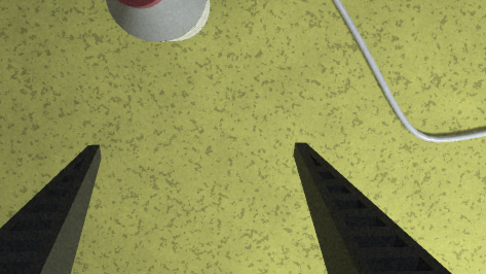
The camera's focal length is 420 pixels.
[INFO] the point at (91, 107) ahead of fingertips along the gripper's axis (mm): 219
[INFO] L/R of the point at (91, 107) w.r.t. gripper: left
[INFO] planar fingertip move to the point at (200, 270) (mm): right: 5, down: 256
